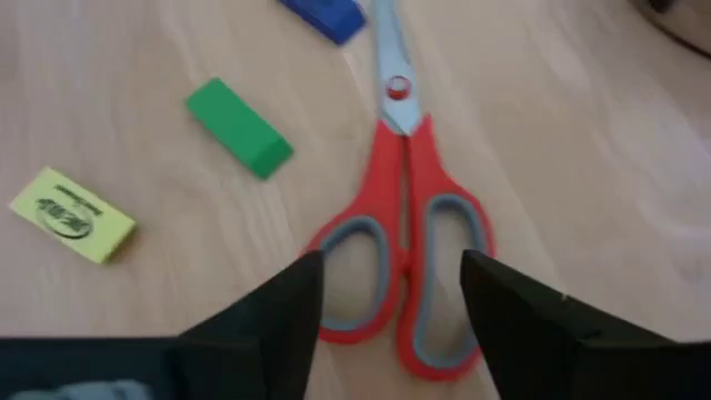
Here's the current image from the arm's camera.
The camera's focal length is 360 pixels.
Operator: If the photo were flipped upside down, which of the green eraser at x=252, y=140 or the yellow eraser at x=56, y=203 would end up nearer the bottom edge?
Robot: the green eraser
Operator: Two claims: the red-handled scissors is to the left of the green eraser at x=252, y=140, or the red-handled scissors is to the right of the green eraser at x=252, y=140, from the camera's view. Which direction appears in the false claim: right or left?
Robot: left
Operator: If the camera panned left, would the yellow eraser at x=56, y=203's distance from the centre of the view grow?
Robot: no
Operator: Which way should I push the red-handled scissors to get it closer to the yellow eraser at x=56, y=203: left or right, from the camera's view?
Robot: left
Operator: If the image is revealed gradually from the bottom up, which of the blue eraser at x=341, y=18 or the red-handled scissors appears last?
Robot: the blue eraser
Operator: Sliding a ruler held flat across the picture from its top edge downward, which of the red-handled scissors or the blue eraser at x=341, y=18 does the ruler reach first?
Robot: the blue eraser
